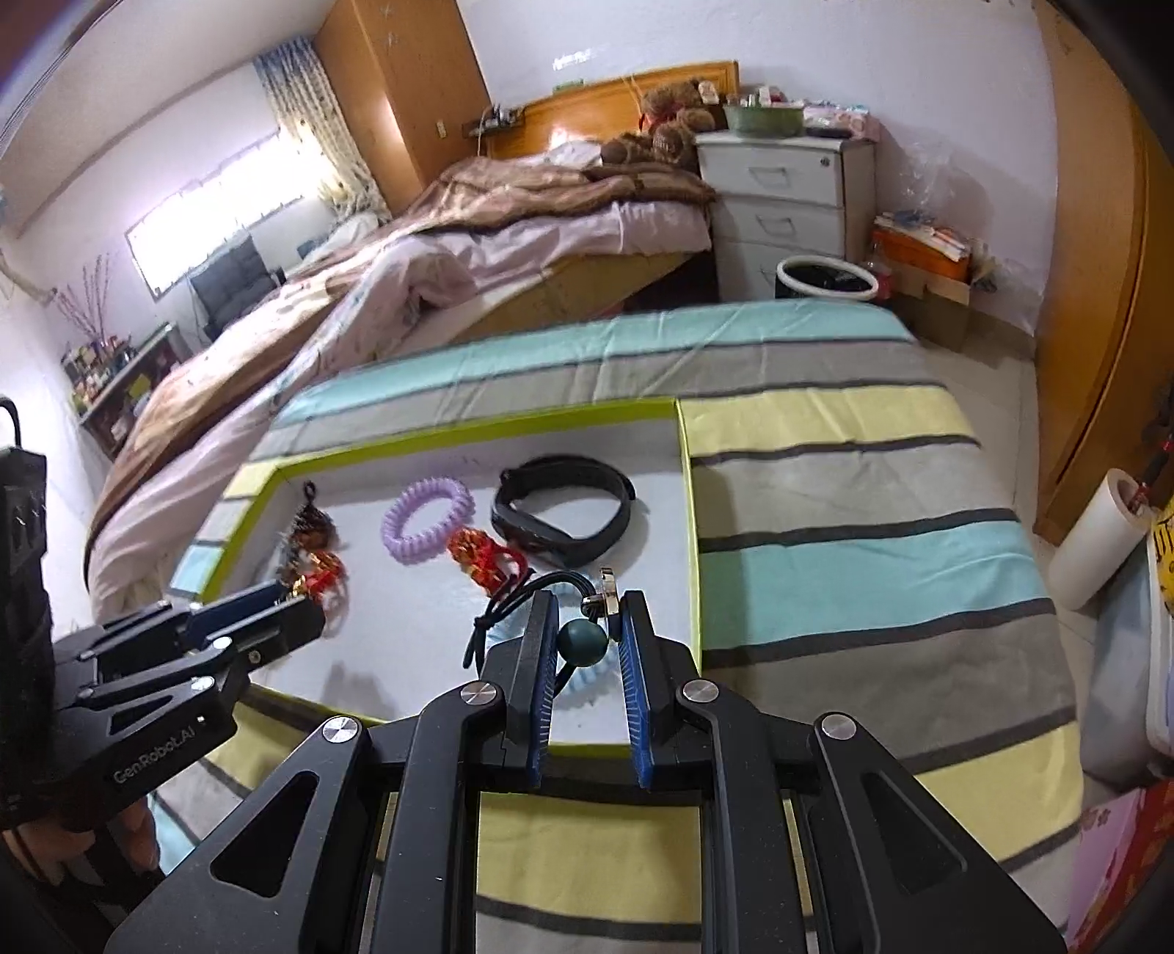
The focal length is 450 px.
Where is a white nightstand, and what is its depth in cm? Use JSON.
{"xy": [805, 194], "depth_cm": 80.2}
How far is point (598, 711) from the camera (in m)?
0.15
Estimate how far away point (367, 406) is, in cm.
35.1
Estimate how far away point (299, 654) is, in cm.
19.2
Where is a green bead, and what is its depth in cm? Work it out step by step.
Location: (580, 643)
Edge pixels: (571, 663), (592, 621)
Size in the image = sqrt((592 - 571)^2 + (663 - 621)^2) = 47 px
Real size: about 1.3 cm
Depth = focal length * real size / size in the image = 450 * 1.3 / 47 = 12.4 cm
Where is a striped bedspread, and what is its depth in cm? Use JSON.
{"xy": [870, 581], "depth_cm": 15.1}
